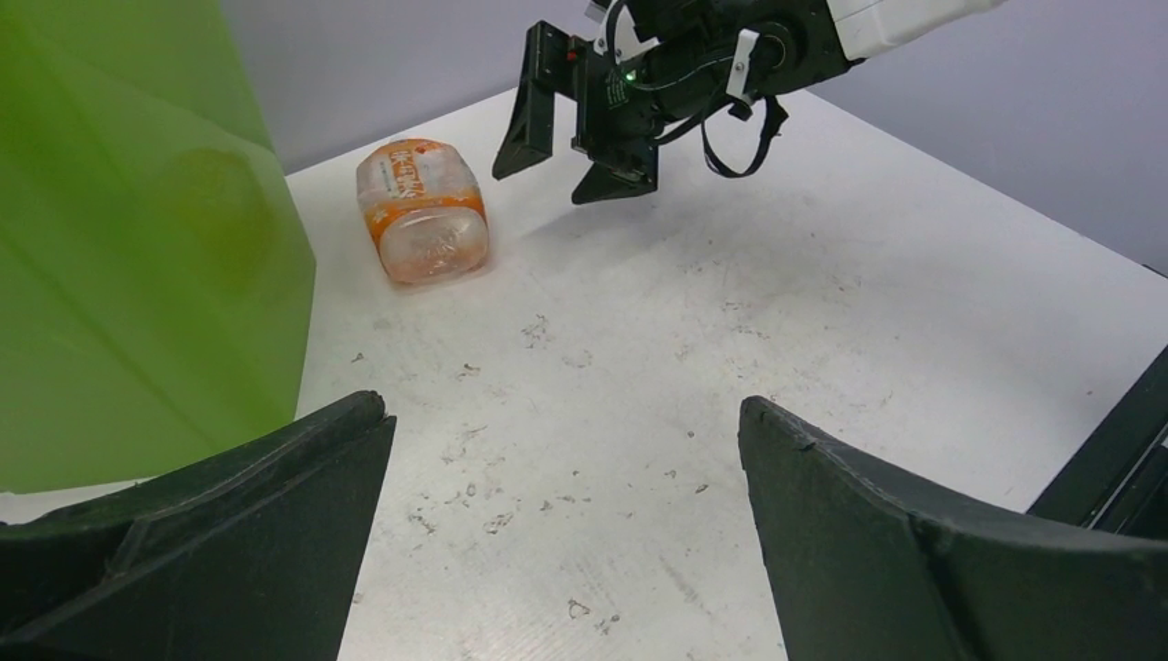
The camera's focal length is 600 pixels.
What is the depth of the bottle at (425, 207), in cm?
53.3
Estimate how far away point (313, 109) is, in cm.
64.0
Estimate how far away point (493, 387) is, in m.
0.484
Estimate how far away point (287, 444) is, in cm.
10.4
